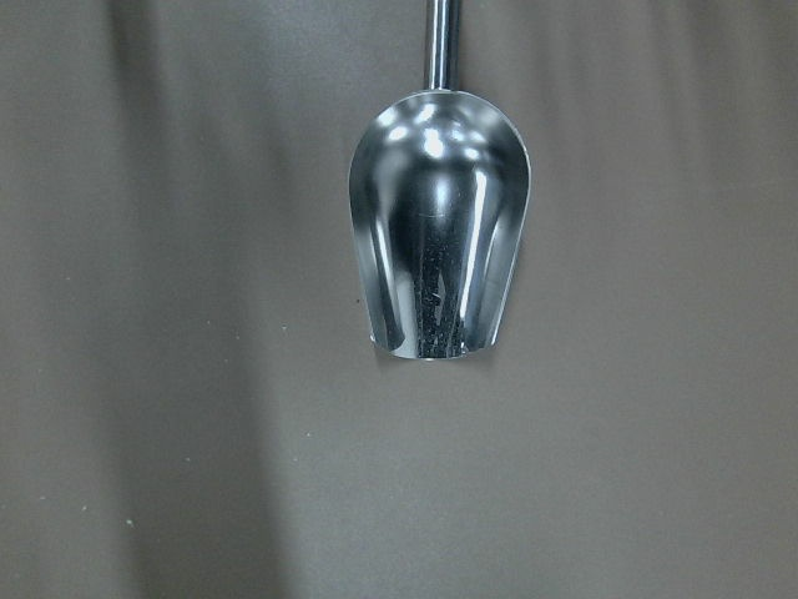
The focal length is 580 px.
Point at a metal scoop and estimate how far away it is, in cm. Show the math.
Position in the image: (439, 174)
Endpoints: (349, 179), (529, 179)
Apparent span = 529 − 349 = 180 px
Real span ≈ 9.5 cm
Distance from the camera = focal length × real span / apparent span = 580 × 9.5 / 180 = 30.6 cm
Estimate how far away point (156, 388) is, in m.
0.332
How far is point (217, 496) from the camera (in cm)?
33.3
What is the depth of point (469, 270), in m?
0.316
